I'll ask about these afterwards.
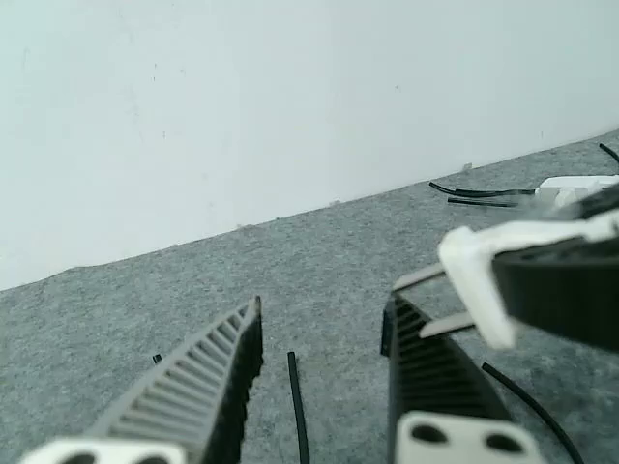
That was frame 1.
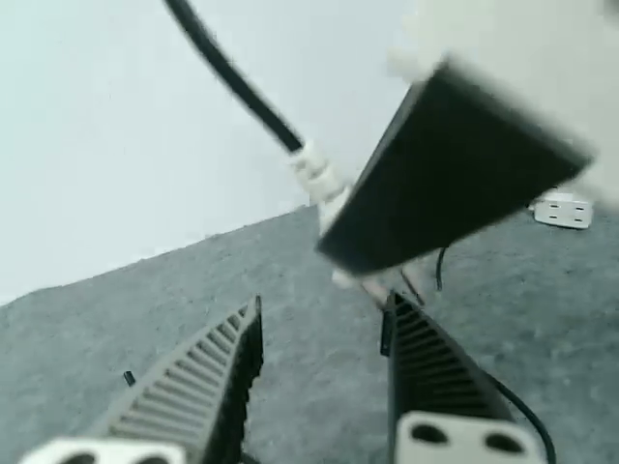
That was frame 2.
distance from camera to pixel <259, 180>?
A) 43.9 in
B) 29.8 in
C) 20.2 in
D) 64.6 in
C) 20.2 in
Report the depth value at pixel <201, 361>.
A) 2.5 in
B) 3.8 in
B) 3.8 in
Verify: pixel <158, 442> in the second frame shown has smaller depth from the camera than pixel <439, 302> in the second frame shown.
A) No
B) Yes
B) Yes
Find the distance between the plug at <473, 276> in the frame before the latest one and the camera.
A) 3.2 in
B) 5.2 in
A) 3.2 in
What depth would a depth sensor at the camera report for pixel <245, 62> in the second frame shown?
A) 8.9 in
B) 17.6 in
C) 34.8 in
B) 17.6 in
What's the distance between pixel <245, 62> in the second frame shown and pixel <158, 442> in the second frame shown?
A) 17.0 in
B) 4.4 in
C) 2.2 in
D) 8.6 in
A) 17.0 in
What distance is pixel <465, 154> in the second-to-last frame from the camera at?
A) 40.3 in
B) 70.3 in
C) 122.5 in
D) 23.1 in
D) 23.1 in
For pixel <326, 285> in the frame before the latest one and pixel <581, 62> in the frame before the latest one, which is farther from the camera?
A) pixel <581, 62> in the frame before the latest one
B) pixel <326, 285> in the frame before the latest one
A) pixel <581, 62> in the frame before the latest one
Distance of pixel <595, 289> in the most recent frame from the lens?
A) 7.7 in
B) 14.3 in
B) 14.3 in
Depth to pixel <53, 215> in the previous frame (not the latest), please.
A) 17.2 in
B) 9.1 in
A) 17.2 in
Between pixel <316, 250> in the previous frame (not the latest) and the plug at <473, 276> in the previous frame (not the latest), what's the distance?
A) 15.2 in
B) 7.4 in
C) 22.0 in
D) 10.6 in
A) 15.2 in
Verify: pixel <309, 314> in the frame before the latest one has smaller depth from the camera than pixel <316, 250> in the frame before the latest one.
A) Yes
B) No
A) Yes
